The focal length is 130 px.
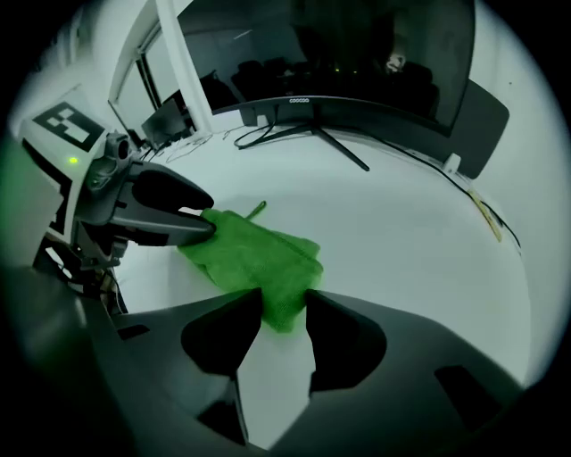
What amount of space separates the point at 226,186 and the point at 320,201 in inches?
7.01

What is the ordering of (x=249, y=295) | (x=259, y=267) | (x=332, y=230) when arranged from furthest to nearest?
(x=332, y=230), (x=259, y=267), (x=249, y=295)

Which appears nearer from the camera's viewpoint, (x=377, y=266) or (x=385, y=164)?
(x=377, y=266)

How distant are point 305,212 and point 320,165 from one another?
0.423ft

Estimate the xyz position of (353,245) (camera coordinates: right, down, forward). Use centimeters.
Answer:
(8.1, 2.4, 14.7)

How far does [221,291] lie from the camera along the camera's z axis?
13.1cm

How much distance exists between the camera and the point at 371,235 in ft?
0.50

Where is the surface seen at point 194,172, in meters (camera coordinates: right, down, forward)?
(-0.240, -0.139, 0.305)

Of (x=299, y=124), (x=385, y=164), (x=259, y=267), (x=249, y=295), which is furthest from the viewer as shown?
(x=299, y=124)

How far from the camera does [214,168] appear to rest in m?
0.30

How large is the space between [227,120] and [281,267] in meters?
0.77

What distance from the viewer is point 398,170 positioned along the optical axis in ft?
0.74

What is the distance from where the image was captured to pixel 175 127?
570 millimetres

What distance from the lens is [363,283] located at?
0.397 feet

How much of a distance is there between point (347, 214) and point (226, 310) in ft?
0.57

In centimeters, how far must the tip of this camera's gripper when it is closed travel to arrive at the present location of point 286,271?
1.7

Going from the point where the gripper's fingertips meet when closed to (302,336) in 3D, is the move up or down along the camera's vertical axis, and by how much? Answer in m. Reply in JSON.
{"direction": "down", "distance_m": 0.048}

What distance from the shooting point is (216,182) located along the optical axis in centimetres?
25.6

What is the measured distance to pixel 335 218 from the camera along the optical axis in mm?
172

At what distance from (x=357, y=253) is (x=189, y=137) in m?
0.79

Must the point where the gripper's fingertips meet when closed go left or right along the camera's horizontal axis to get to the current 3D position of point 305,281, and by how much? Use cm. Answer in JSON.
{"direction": "right", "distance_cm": 2.4}

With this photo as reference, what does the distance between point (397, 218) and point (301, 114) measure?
355mm

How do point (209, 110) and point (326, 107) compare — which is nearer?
point (326, 107)

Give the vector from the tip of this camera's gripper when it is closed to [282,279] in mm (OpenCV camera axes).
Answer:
(5, -7, 2)

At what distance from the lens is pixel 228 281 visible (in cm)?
11.8

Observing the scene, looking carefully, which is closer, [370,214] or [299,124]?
[370,214]

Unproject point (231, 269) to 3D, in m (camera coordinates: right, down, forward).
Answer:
(-0.051, 0.042, 0.121)
